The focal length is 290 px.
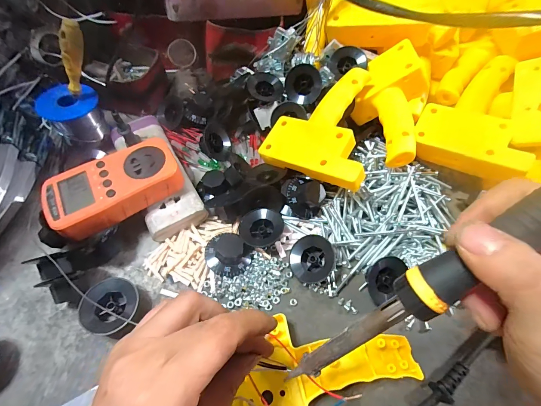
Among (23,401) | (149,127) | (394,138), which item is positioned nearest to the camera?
(23,401)

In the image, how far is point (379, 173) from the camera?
34.9 centimetres

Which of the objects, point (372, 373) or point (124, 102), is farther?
point (124, 102)

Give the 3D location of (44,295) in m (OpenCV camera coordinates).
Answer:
(-0.219, 0.090, 0.276)

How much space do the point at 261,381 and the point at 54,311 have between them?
0.203 metres

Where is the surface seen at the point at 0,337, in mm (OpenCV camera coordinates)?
(-234, 117, 247)

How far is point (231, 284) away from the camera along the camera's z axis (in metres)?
0.290

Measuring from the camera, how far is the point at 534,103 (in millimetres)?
342

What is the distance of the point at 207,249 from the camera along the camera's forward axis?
0.302 m

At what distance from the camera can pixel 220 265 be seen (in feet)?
0.965

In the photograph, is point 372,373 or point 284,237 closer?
point 372,373

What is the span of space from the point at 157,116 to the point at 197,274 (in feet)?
0.789

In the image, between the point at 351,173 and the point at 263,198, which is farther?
the point at 263,198

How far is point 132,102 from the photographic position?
438mm

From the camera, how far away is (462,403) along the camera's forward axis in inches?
9.69

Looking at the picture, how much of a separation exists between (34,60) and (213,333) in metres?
0.416

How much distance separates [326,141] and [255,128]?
132 millimetres

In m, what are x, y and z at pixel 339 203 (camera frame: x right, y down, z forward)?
(0.078, 0.001, 0.326)

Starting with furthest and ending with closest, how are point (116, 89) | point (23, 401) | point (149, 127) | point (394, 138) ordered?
point (116, 89), point (149, 127), point (394, 138), point (23, 401)

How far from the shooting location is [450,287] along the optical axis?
5.33 inches

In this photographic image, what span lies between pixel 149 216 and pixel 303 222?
6.72 inches

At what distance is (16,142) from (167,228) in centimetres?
21.0

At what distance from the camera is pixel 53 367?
246 millimetres
